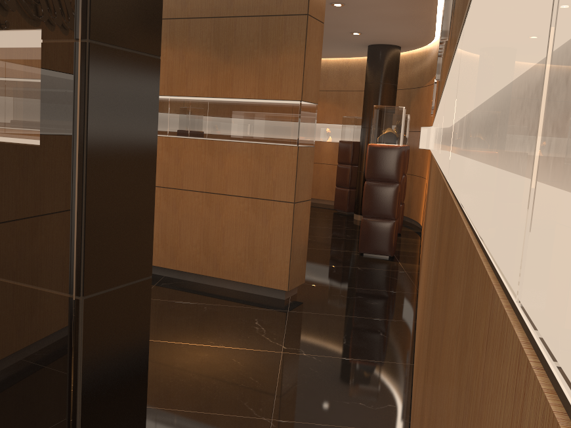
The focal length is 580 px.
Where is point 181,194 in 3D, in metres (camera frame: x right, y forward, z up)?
(-1.04, 5.81, 0.19)

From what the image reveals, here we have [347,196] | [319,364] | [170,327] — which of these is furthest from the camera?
[347,196]

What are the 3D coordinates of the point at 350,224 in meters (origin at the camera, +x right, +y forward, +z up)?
(1.18, 10.63, -0.20)

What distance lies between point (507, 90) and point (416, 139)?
11.0 meters

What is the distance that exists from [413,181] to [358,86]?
282cm

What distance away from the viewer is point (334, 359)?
4123 mm

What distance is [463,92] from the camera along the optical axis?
3.92 ft

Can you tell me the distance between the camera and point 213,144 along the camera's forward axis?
221 inches

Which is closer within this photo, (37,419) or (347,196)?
(37,419)

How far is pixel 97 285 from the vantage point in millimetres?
2078

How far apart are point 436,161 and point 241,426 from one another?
180 centimetres

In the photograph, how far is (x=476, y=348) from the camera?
496 millimetres

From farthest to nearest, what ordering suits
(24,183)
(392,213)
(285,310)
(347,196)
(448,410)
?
(347,196), (392,213), (285,310), (24,183), (448,410)

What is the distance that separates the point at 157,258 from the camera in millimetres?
6008

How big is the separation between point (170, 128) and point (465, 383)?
549 cm

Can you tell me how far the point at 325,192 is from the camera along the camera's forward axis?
1355 centimetres

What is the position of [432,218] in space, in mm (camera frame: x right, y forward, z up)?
(689, 2759, -20)

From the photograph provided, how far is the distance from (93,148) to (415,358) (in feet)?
7.57

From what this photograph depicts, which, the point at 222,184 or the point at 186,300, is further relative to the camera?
the point at 222,184

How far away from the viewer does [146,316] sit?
237 cm

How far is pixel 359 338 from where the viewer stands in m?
4.60

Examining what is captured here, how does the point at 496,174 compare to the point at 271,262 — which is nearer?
the point at 496,174

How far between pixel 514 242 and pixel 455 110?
1.16 meters
